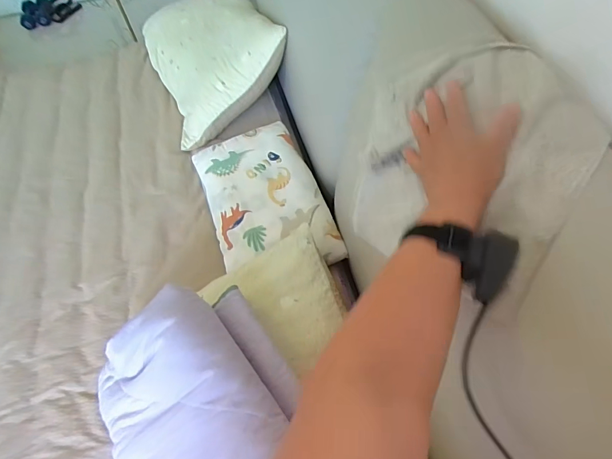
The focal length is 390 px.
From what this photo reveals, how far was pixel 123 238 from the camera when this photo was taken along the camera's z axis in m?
0.96

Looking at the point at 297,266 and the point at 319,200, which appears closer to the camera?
the point at 297,266

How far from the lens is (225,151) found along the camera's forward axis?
1.01 metres

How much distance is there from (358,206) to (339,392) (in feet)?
1.37

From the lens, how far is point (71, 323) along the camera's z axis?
0.84 metres

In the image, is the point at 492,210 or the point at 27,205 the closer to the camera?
the point at 492,210

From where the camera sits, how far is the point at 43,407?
2.528 ft

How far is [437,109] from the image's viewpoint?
485 mm

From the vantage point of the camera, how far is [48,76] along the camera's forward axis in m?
1.34

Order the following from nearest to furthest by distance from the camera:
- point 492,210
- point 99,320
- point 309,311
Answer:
point 492,210 < point 309,311 < point 99,320

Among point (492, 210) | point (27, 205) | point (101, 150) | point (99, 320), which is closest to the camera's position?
point (492, 210)

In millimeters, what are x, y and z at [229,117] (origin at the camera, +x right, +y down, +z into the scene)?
(-215, -317, 1089)

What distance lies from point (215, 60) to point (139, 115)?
11.85 inches

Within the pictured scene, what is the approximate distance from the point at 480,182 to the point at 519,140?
6.1 cm

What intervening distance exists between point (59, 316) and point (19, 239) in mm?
225

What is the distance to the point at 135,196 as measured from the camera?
103.1 cm

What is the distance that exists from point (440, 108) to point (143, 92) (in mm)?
1086

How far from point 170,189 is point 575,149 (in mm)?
935

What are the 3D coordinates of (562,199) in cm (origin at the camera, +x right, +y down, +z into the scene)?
(24.3, -2.8, 36.6)

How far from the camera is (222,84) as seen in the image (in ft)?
3.51

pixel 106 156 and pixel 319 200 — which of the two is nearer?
pixel 319 200

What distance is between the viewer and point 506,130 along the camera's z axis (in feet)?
1.35

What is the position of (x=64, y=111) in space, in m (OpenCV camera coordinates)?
(-0.776, -0.379, 1.240)
